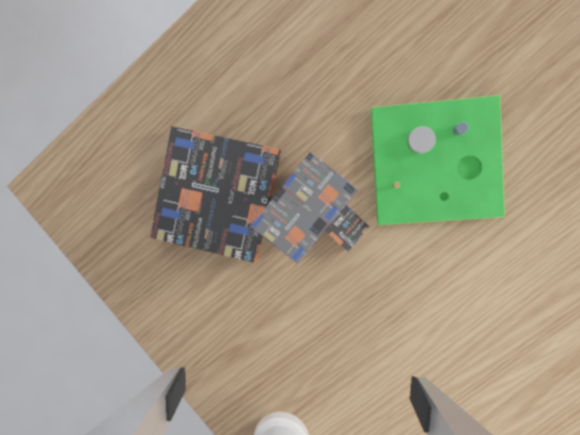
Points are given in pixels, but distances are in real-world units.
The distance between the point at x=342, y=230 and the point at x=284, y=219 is 19.0cm.
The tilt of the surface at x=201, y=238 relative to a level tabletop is 0°.
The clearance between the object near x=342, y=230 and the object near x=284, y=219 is 0.5cm.
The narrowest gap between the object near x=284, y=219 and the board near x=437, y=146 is 4.2cm.
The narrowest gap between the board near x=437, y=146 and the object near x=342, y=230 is 1.2cm.
